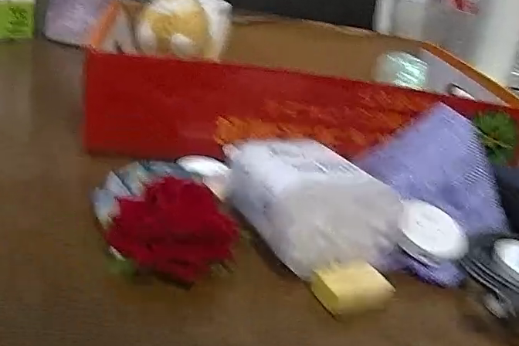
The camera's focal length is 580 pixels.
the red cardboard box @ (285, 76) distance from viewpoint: 35 cm.
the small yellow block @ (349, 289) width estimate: 2 cm.
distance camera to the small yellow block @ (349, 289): 25 cm.
